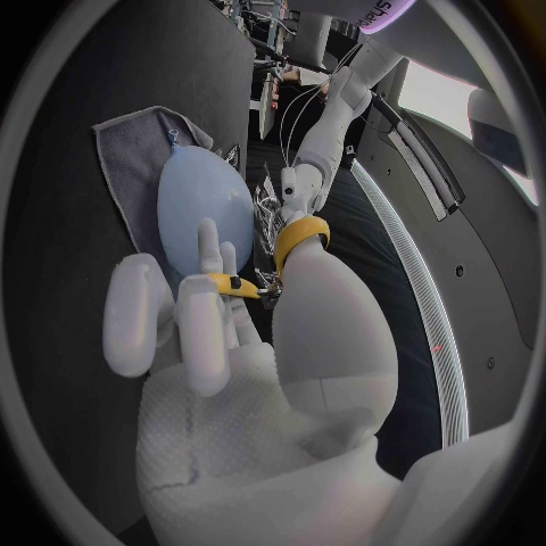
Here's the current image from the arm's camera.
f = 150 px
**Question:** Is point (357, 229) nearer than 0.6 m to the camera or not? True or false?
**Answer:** False.

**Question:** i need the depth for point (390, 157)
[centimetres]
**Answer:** 141.5 cm.

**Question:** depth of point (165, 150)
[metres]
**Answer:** 0.191 m.

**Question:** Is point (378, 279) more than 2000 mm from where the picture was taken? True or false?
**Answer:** False.

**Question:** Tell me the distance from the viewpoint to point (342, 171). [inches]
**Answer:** 90.0 in.

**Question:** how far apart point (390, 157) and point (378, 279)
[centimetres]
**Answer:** 147.0 cm.

